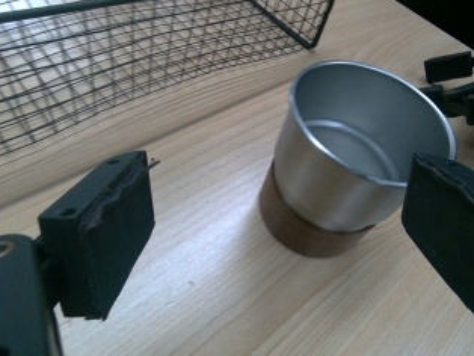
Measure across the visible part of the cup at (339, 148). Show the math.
Actual span ≈ 8.7 cm
Opposite edges: (284, 197), (411, 85)
Apparent span = sqrt((411 - 284)^2 + (197 - 85)^2) = 169 px
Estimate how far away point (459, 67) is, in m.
0.310
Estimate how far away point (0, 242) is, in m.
0.066
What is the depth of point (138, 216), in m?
0.092
